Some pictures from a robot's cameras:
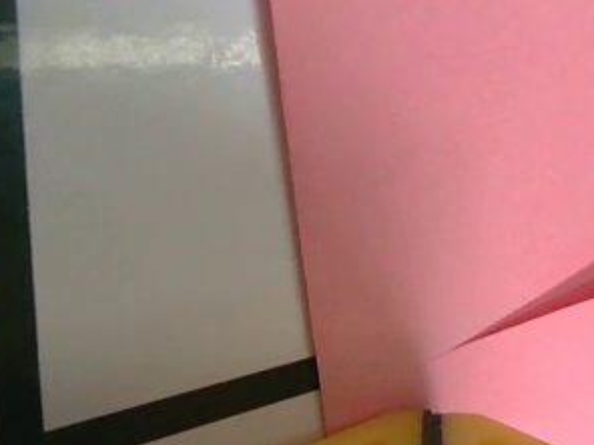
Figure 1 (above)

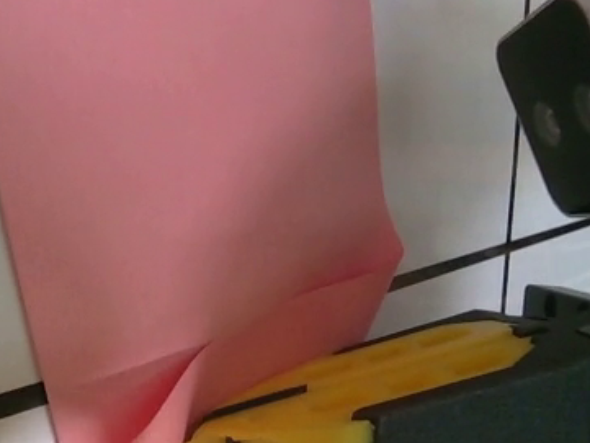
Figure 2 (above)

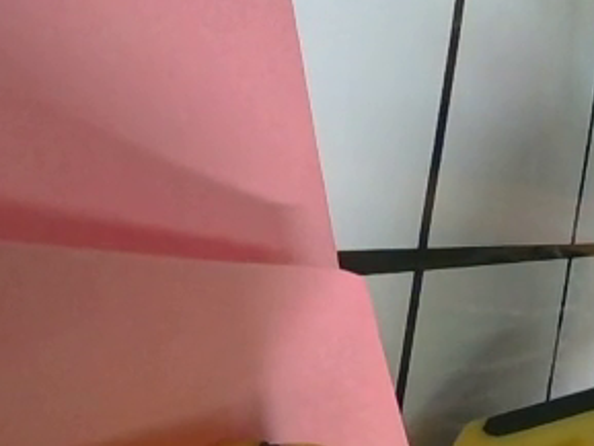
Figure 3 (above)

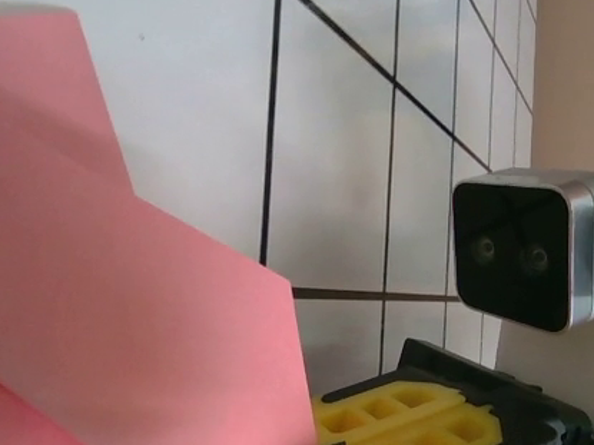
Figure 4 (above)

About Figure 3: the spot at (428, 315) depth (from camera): 15 cm
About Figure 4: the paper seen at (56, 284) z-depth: 10 cm
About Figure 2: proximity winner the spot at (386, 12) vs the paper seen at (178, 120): the paper seen at (178, 120)
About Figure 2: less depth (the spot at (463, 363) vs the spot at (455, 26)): the spot at (463, 363)
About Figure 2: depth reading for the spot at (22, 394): 9 cm
